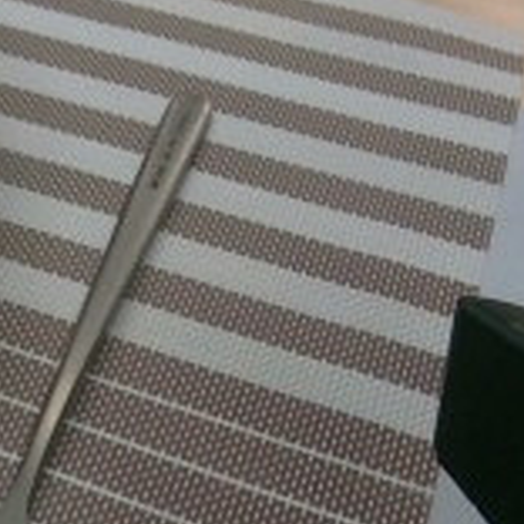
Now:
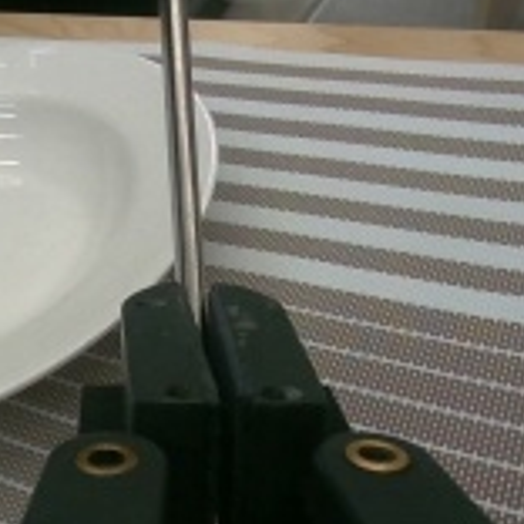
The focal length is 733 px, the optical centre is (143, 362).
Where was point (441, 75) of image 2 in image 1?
out of view
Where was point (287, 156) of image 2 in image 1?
[67, 107]
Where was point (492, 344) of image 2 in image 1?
[292, 438]
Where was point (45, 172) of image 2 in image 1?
out of view
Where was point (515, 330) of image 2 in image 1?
[322, 418]
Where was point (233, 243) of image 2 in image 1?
out of view
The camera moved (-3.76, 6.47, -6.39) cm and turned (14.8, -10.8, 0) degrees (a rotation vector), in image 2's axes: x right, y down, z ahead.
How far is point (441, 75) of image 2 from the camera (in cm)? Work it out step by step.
In image 1: out of view, so can't triangulate
Depth ≈ 30.9 cm
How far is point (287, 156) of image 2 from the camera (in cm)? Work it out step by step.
In image 1: (67, 107)
Lens distortion: small
Without the rotation = (67, 107) rotated by (-14.8, 10.8, 0) degrees = (207, 307)
Shift in y = 307 - 156 = 151 px
Pixels from centre = 307 - 362 = -55 px
Depth = (focal length * move down - pixels from centre * move ahead) / shift = (733 * 6.47 - (-55) * (-6.39)) / 151 = (4742.51 - 351.45) / 151 = 4391.06 / 151 = 29.1 cm
